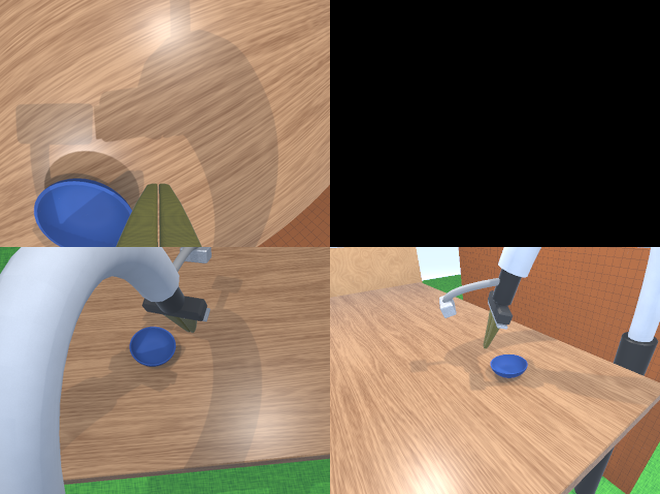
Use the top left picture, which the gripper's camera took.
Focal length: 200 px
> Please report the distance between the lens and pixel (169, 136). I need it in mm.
158 mm
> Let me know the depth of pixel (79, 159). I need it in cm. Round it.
15 cm
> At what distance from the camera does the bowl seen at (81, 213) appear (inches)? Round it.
6 in
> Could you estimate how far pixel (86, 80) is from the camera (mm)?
132 mm
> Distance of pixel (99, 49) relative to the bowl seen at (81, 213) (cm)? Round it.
14 cm
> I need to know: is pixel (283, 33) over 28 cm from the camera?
no
